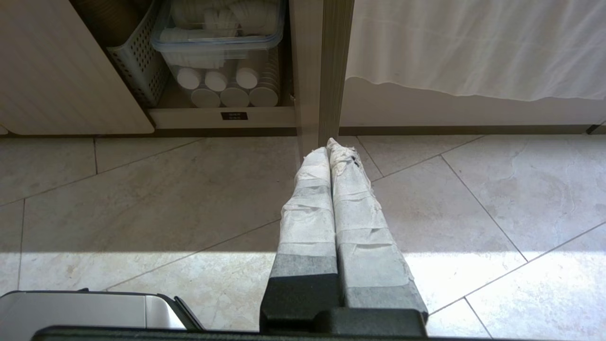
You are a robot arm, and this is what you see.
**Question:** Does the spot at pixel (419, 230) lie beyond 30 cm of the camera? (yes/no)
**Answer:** Yes.

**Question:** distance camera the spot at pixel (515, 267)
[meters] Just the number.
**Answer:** 0.702

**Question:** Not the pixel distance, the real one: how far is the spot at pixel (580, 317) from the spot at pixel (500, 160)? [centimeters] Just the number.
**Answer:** 40.7

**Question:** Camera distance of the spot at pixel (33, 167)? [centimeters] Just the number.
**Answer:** 86.7

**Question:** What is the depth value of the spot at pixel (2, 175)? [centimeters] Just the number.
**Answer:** 85.4

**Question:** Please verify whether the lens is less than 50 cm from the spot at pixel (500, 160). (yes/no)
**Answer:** No.

